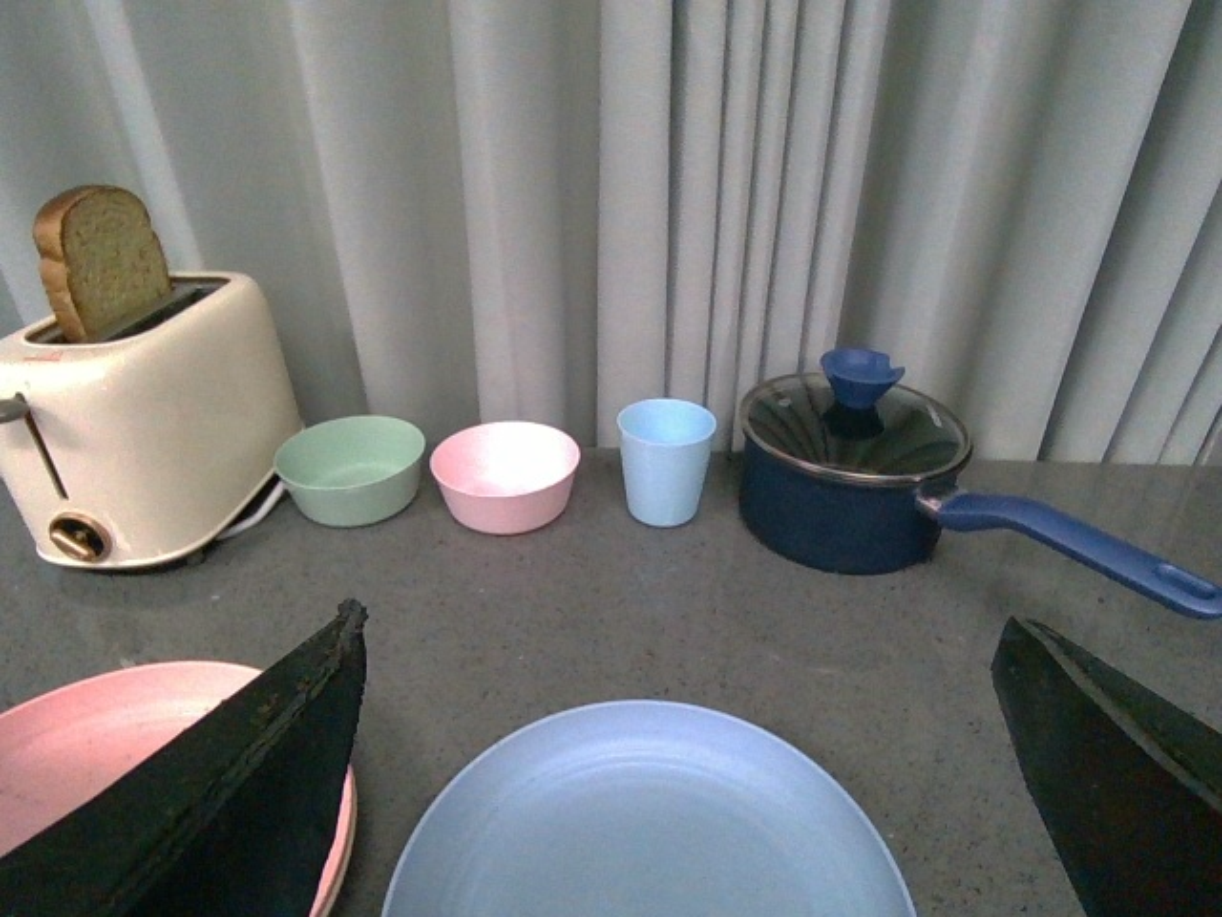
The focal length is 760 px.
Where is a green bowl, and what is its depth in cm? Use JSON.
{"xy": [348, 469], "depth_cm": 65.3}
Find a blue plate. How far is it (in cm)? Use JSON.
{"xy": [650, 824], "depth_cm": 37.4}
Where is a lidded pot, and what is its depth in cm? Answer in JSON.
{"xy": [854, 480], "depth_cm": 50.1}
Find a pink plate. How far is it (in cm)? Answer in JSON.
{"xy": [96, 747], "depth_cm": 39.6}
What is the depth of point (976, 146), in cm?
55.6
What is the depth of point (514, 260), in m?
0.607
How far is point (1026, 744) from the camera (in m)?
0.094
